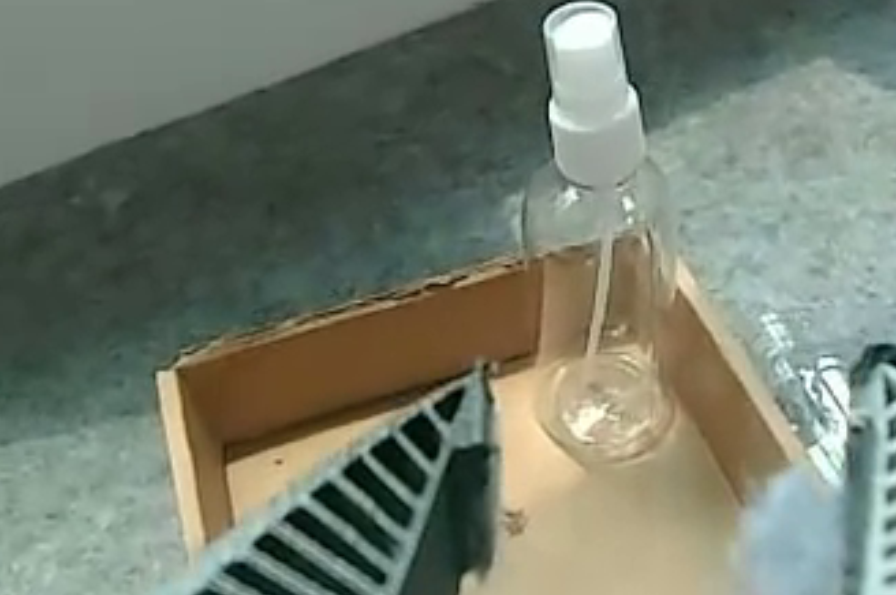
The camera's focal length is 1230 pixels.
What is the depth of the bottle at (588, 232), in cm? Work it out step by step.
Actual size: about 4.0 cm
Opposite edges: (522, 238), (669, 226)
Size in the image = sqrt((669 - 522)^2 + (238 - 226)^2) = 147 px
Distance from the camera = focal length * actual size / size in the image = 1230 * 4.0 / 147 = 33.5 cm
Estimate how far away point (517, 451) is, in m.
0.37
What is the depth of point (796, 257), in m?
0.42
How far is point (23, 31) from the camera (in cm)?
44.0
